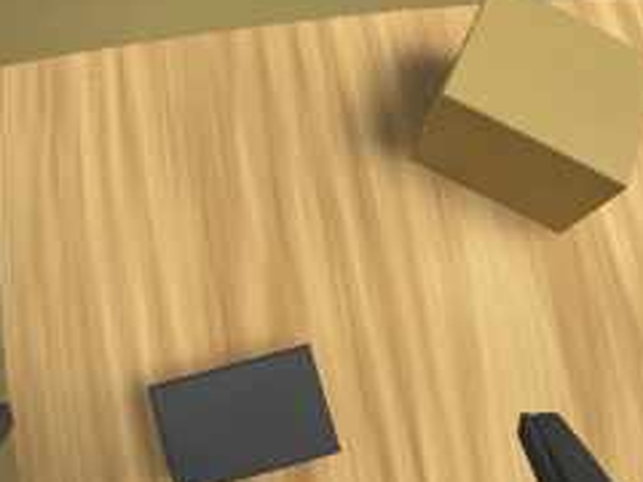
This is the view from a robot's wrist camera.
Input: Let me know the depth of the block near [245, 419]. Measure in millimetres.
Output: The camera is 198mm from the block near [245, 419].
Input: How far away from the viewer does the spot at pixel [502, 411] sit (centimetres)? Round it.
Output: Maybe 23cm.
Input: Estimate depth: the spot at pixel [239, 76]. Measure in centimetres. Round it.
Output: Depth: 25cm.
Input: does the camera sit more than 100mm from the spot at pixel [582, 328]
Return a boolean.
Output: True
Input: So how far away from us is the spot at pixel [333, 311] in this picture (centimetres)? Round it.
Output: About 23cm.
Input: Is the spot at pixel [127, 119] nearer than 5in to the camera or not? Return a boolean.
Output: False
